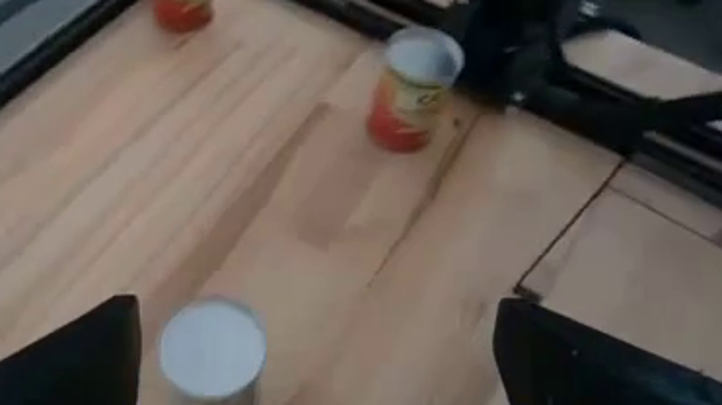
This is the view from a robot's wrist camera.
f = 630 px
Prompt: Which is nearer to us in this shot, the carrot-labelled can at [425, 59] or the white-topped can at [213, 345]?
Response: the white-topped can

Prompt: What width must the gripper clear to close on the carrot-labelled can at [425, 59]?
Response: 5.9 centimeters

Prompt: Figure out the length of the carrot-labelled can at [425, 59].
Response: 11.5 centimeters

